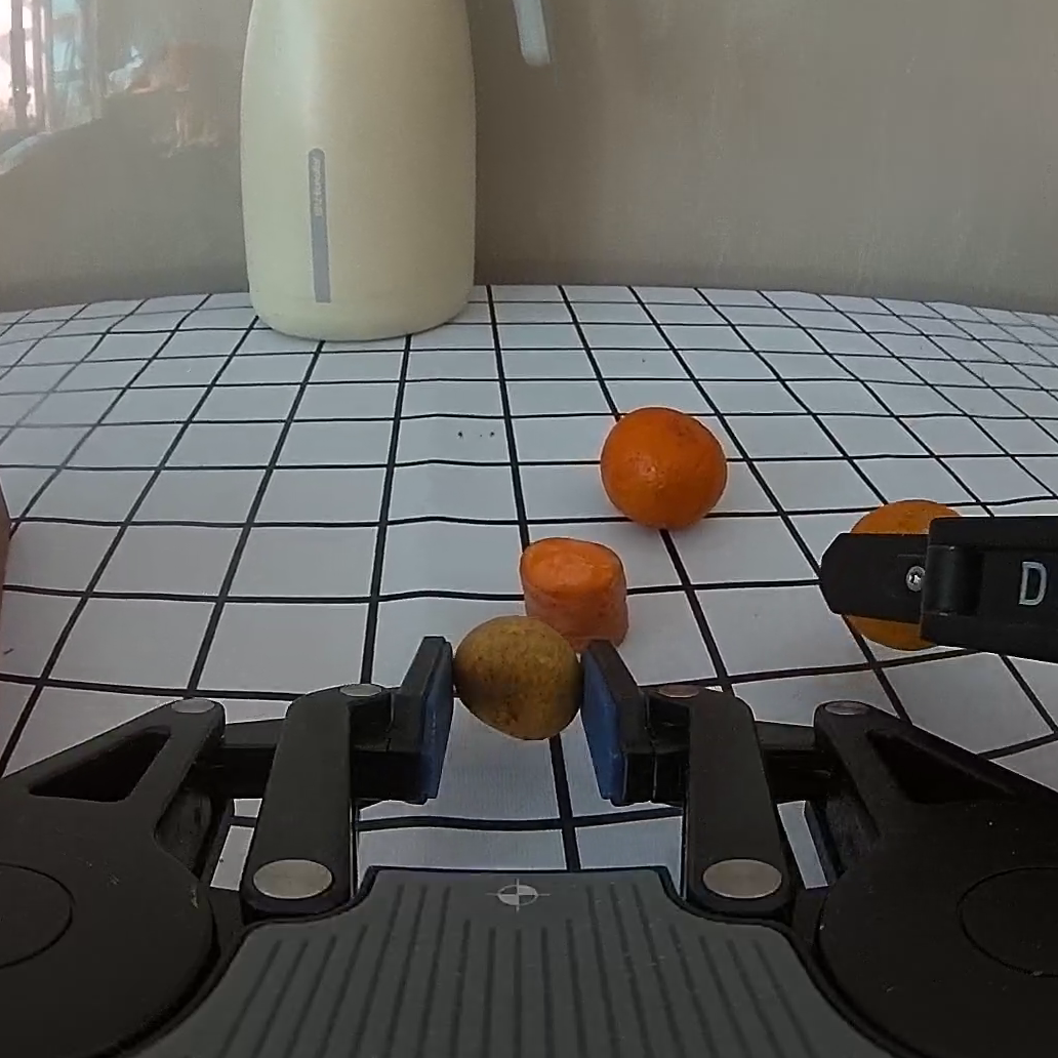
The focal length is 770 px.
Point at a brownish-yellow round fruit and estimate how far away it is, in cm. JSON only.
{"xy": [516, 664], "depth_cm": 13.8}
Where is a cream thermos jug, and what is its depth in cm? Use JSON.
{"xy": [356, 91], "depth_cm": 33.9}
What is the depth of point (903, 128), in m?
0.485
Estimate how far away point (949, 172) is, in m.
0.501
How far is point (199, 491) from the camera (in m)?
0.269
